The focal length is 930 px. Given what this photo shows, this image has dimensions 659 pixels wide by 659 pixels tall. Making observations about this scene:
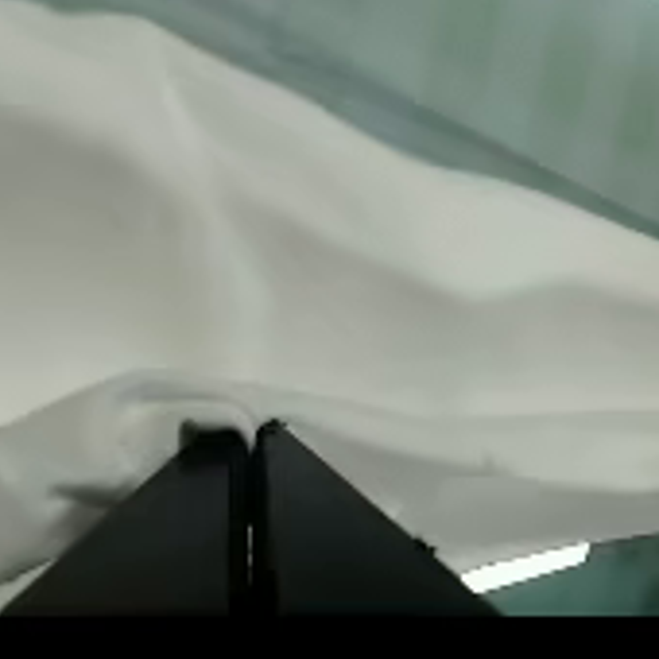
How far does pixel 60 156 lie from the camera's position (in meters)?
0.234

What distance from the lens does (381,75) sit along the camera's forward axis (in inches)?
12.62

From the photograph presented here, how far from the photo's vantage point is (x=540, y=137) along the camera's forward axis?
0.402 metres

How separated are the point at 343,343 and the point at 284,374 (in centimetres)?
2.9

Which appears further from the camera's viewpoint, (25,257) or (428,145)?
(428,145)

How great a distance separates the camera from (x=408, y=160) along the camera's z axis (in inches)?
13.40

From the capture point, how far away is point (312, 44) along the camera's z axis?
11.52 inches

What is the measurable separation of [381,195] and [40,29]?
143mm

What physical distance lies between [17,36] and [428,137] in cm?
17.0

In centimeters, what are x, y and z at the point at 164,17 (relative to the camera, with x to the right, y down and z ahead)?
(-4.5, -8.5, 25.0)

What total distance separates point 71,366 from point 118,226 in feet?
0.133

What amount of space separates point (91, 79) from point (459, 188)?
17.4cm

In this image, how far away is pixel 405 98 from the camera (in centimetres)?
33.2

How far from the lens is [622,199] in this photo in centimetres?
46.9

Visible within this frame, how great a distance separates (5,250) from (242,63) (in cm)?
9.2

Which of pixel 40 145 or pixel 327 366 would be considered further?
pixel 327 366

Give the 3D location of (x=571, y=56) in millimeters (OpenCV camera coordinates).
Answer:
(103, -117, 404)

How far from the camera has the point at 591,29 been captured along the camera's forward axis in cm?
40.9

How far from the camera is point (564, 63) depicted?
0.401 meters

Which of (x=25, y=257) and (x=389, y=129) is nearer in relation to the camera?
(x=25, y=257)

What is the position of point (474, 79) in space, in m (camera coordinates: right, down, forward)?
(0.056, -0.096, 0.360)
